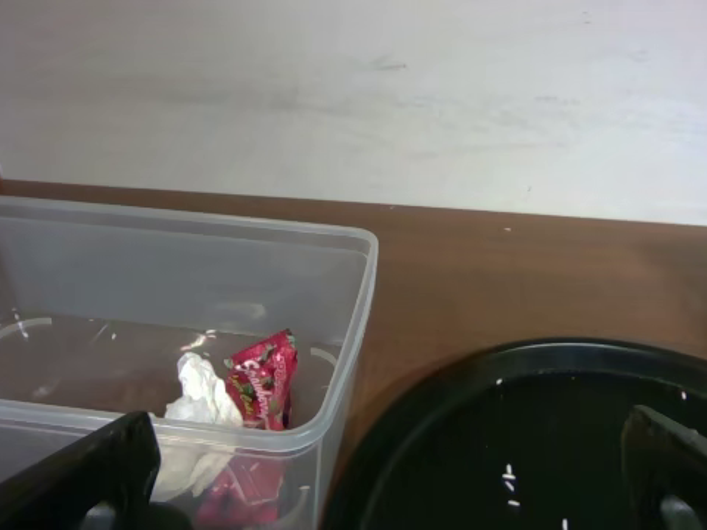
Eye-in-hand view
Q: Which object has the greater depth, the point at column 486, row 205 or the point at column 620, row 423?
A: It would be the point at column 486, row 205.
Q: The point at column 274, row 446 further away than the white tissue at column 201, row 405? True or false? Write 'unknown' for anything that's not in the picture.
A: false
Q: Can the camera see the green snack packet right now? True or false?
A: false
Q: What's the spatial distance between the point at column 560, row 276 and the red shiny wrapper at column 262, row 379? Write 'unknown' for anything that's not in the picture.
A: roughly 0.320 meters
